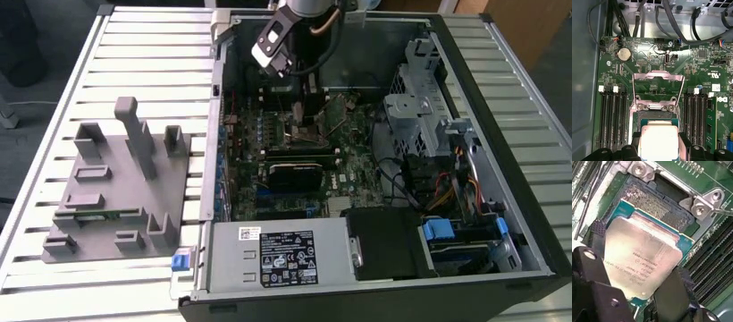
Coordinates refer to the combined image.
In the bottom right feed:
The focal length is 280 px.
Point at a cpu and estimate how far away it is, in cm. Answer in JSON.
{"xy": [640, 259], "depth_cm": 14.9}
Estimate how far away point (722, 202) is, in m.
0.178
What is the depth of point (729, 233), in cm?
18.8
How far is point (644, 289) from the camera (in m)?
0.160
